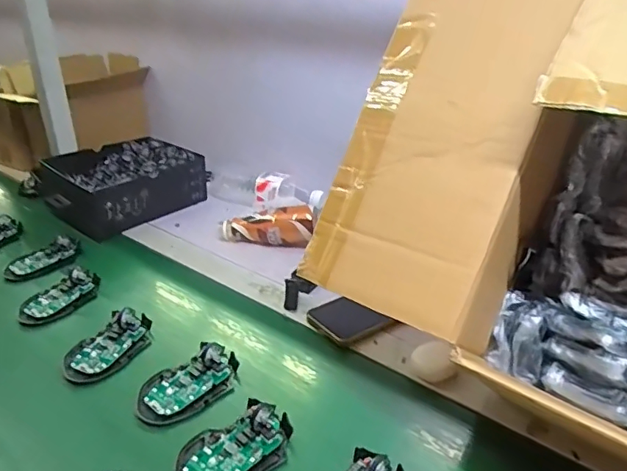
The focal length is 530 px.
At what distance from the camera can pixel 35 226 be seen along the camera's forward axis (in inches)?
33.39

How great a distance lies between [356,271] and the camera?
48.8 cm

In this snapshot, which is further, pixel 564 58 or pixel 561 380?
pixel 561 380

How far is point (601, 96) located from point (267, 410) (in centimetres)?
37.9

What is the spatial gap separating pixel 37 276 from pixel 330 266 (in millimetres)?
498

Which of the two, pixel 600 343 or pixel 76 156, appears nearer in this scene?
pixel 600 343

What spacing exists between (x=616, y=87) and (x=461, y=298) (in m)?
0.18

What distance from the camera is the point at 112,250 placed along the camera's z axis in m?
0.83

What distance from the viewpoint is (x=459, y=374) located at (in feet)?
1.90

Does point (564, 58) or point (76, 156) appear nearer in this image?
point (564, 58)

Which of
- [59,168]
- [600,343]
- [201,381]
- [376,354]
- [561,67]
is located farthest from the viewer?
[59,168]

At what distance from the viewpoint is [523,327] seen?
0.48m

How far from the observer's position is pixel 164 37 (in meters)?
1.04

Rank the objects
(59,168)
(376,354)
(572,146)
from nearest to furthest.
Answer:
1. (572,146)
2. (376,354)
3. (59,168)

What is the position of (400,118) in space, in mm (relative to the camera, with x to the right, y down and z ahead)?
(82, -111, 505)

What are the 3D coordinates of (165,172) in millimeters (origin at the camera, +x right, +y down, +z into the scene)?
(-259, -110, 902)

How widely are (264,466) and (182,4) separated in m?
0.86

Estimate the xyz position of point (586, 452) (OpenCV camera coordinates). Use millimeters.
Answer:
(244, 195, 497)

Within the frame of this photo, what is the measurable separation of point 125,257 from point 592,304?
0.65m

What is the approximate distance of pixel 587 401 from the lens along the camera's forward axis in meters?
0.46

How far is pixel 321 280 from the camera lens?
0.51 m

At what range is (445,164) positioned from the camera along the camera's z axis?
1.536ft

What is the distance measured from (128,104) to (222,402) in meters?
0.73
